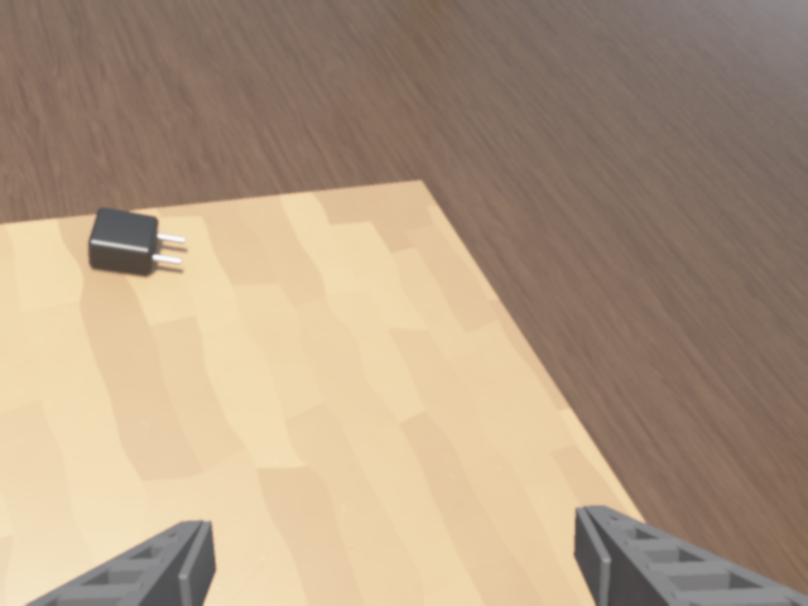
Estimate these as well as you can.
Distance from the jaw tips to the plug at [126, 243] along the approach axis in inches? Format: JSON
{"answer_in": 13.2}

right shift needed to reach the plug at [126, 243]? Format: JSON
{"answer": false}

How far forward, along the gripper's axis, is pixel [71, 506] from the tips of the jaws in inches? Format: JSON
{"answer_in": 8.7}

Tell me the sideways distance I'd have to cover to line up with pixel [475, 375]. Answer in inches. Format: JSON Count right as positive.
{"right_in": 2.4}

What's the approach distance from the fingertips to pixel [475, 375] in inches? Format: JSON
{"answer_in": 14.1}

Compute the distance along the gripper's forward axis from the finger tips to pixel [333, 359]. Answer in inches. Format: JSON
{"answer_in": 13.3}

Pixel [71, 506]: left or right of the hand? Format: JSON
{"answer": "left"}

